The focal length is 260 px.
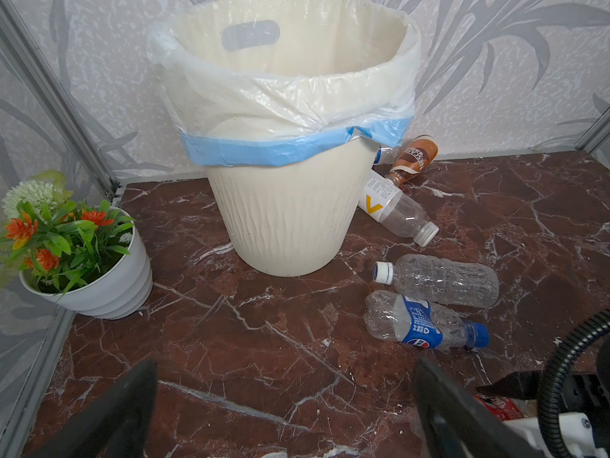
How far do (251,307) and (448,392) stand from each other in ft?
1.126

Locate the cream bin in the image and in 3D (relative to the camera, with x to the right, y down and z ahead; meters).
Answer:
(288, 222), at (-0.022, -0.007, 0.310)

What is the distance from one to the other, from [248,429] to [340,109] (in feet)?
1.113

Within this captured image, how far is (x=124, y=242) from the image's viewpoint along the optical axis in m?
0.316

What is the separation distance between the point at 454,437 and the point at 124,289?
0.368m

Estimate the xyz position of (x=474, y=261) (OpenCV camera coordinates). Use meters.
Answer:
(0.291, 0.052, 0.474)

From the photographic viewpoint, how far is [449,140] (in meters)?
0.668

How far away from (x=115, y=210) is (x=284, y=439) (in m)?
0.343

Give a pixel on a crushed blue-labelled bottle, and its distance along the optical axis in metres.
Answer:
(418,324), 0.343 metres

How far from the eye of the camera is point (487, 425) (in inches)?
2.65

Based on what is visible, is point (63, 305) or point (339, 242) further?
point (339, 242)

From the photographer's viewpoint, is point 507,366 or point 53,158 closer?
point 507,366

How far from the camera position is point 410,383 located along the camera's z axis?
0.348 metres

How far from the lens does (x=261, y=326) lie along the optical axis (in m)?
0.375

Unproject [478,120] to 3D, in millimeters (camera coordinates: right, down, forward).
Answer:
(407, -240, 643)

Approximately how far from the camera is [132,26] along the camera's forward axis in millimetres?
382

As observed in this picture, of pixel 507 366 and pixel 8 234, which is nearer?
pixel 8 234

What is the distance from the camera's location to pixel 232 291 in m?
0.403

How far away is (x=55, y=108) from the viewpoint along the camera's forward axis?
412 millimetres
